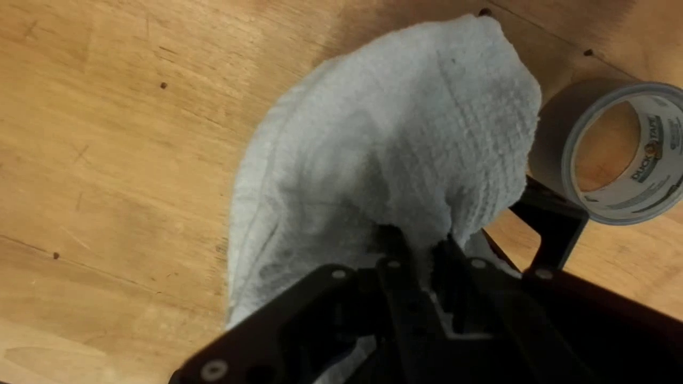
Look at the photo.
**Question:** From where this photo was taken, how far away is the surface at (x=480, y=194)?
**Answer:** 15.3 centimetres or so.

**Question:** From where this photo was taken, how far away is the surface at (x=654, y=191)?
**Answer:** 26.7 centimetres or so.

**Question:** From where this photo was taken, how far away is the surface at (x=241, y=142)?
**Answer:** 29.3 centimetres or so.

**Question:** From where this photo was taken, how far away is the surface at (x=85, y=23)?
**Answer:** 26.5 centimetres or so.

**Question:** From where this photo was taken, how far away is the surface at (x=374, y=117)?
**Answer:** 15.3 centimetres or so.

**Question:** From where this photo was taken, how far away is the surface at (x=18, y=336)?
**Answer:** 35.3 centimetres or so.

